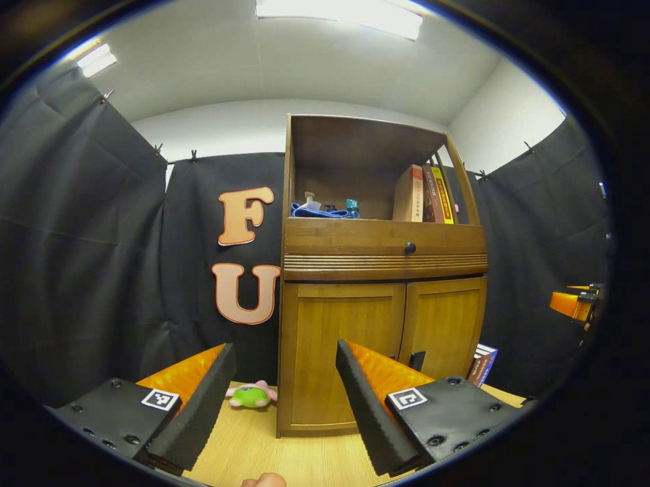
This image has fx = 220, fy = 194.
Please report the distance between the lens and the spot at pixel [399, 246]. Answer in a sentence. In this image, the depth of the spot at pixel [399, 246] is roughly 20.0 inches.
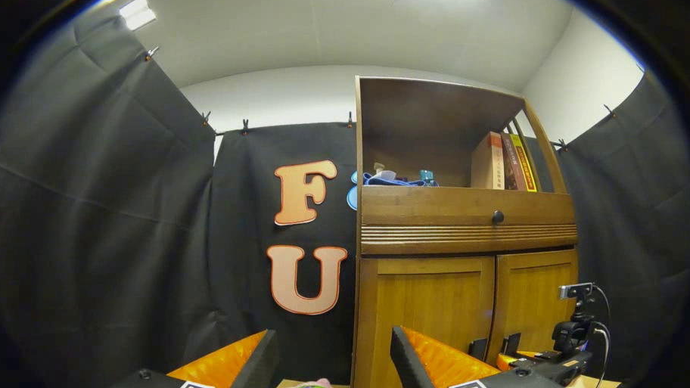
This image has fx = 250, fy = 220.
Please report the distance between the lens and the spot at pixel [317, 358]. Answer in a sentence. In this image, the depth of the spot at pixel [317, 358] is roughly 32.8 inches.
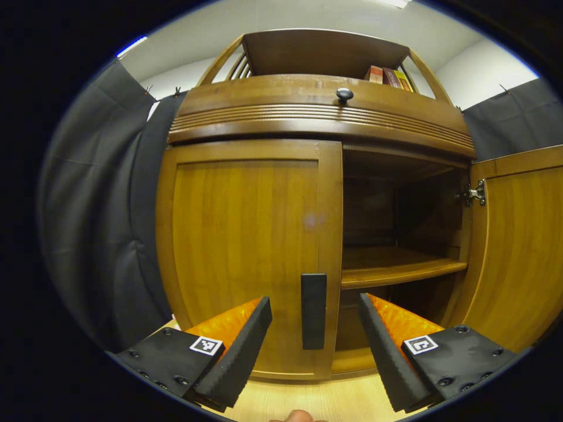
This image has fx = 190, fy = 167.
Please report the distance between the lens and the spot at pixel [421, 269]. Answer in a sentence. In this image, the depth of the spot at pixel [421, 269] is roughly 10.1 inches.
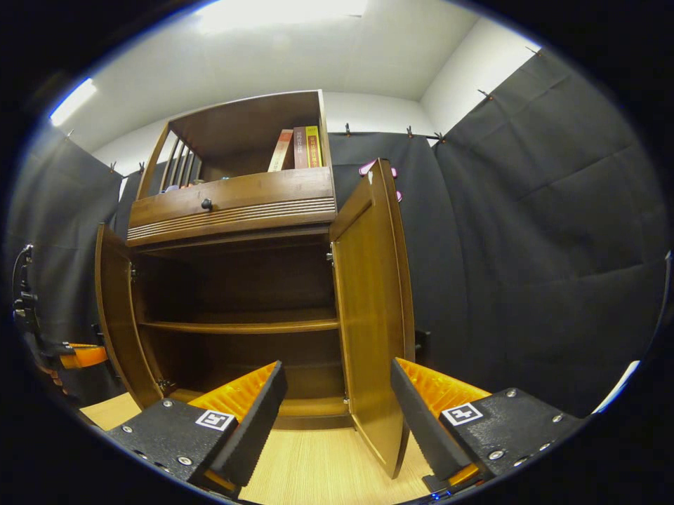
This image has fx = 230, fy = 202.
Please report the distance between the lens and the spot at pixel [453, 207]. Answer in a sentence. In this image, the depth of the spot at pixel [453, 207] is roughly 46.6 inches.
